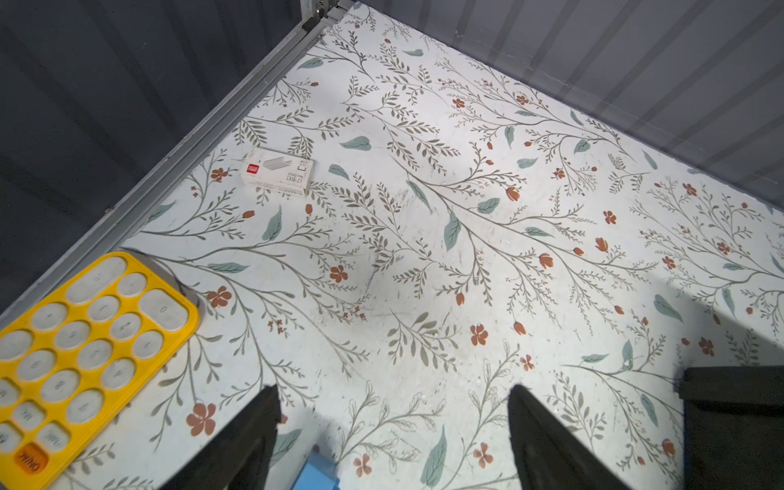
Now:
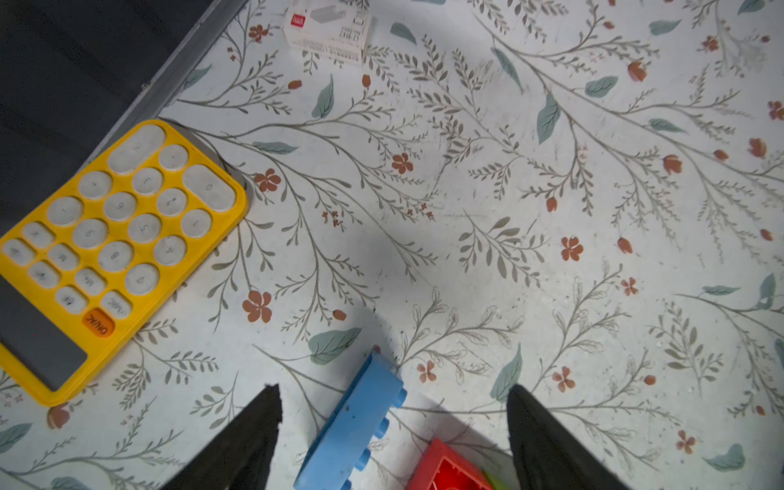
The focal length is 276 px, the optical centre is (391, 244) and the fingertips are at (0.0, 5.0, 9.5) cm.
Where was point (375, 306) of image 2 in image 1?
[314, 406]
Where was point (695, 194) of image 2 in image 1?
[565, 282]
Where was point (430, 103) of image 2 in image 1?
[360, 224]
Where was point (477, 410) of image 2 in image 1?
out of view
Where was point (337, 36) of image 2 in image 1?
[284, 179]
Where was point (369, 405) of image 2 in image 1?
out of view
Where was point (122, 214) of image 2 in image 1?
[73, 343]
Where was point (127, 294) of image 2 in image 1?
[66, 424]
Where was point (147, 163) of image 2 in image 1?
[105, 292]
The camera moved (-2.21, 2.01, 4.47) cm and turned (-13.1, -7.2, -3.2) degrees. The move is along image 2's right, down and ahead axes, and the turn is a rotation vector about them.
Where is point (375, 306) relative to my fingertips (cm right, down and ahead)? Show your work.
In image 1: (314, 406)
Lens distortion: small
With the camera's turn undone = (314, 406) rotated by (13.1, 7.2, 3.2) degrees = (350, 324)
Parallax in x = 350 - 375 = -25 px
Pixels from centre = 350 - 391 = -41 px
Depth = (focal length · move right - pixels from centre · move ahead) / parallax = (276 · (-2.21) - (-41) · 4.47) / (-25) = (-609.96 - (-183.27)) / (-25) = -426.69 / (-25) = 17.1 cm
Right of the camera ≈ -1.0 cm
Down from the camera ≈ 3.6 cm
From the fingertips = (right, down, depth) - fingertips = (-1.0, 3.6, 17.1) - (0.0, 5.0, 9.5) = (-1.0, -1.4, 7.6) cm
Between the fingers? no
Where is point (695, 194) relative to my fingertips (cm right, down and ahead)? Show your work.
In image 1: (565, 282)
Lens distortion: small
With the camera's turn undone = (565, 282) rotated by (13.1, 7.2, 3.2) degrees = (615, 231)
Parallax in x = 615 - 695 = -80 px
Pixels from centre = 615 - 391 = 224 px
Depth = (focal length · move right - pixels from centre · move ahead) / parallax = (276 · (-2.21) - 224 · 4.47) / (-80) = (-609.96 - 1001.28) / (-80) = -1611.24 / (-80) = 20.1 cm
Right of the camera ≈ 22.2 cm
Down from the camera ≈ -3.4 cm
From the fingertips = (right, down, depth) - fingertips = (22.2, -3.4, 20.1) - (0.0, 5.0, 9.5) = (22.2, -8.4, 10.6) cm
Between the fingers? no
